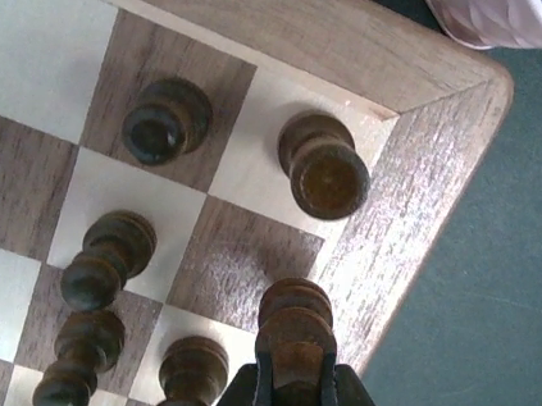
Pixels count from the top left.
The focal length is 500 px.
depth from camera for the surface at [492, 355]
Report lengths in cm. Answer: It's 15.8 cm away.
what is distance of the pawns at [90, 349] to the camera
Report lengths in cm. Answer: Its depth is about 11.5 cm.
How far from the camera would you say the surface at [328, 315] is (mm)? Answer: 109 mm, roughly.
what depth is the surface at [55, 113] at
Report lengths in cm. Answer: I'd say 11.0 cm.
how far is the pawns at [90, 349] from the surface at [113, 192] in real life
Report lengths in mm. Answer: It comes to 36 mm.
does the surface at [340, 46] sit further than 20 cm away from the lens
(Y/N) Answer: N
